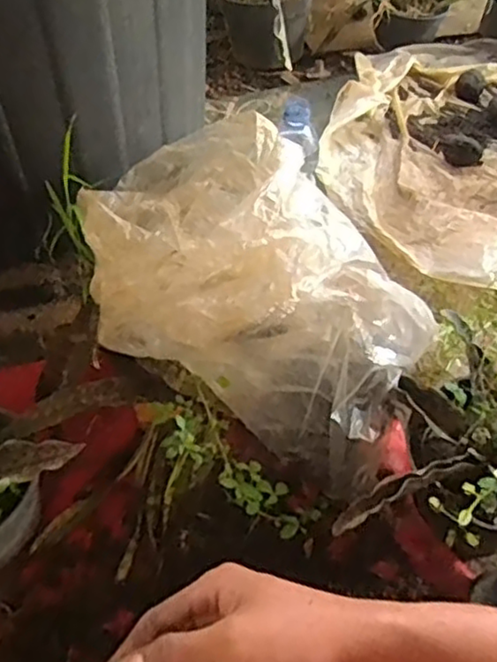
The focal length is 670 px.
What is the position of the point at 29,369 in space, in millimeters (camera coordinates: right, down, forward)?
(-248, 35, 817)

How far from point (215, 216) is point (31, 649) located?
0.409 metres

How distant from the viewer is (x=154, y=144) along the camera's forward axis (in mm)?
743

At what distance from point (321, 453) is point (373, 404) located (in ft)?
0.217

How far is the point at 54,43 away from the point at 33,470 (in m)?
0.366

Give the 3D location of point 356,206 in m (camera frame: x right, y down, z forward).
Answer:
(0.154, -0.182, 0.941)

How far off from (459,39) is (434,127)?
1.207 ft

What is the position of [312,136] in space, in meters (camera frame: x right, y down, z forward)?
(0.076, -0.235, 0.775)

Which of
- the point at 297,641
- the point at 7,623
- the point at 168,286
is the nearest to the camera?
the point at 297,641

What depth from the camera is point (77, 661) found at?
25.87 inches

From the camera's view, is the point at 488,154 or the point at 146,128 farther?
the point at 488,154

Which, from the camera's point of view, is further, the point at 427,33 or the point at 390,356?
the point at 427,33

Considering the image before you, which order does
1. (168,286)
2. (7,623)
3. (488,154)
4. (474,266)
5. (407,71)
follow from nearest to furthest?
(168,286) < (7,623) < (474,266) < (488,154) < (407,71)

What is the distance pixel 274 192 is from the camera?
0.557 metres

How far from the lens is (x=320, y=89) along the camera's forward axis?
118.4cm

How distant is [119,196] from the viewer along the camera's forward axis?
2.221 feet

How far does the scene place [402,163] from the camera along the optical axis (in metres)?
1.022

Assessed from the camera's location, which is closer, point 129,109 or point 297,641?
point 297,641

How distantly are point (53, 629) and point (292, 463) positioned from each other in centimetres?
25.1

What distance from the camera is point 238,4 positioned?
1.125m

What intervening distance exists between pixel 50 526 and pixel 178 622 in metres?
0.371

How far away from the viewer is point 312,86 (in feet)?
3.879

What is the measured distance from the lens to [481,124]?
1.063m
